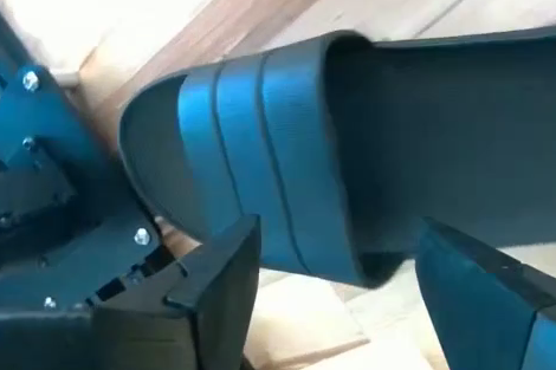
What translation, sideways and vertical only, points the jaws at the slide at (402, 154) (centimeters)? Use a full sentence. You point straight at the slide at (402, 154) after moving 2.9 centimeters right and 0.6 centimeters up.
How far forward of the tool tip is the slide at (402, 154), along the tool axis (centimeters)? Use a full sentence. Along the gripper's pointing direction, the slide at (402, 154) lies ahead of the fingertips by 5.7 centimeters.
